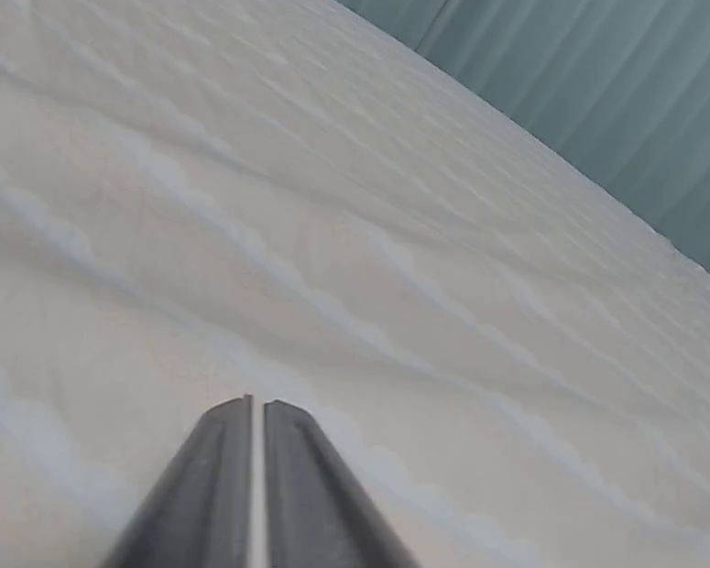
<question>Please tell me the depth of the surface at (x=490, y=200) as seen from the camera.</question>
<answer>52.6 cm</answer>
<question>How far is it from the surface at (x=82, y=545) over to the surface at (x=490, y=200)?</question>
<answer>49.4 cm</answer>
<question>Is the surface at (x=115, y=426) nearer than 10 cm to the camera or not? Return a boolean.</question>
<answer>false</answer>
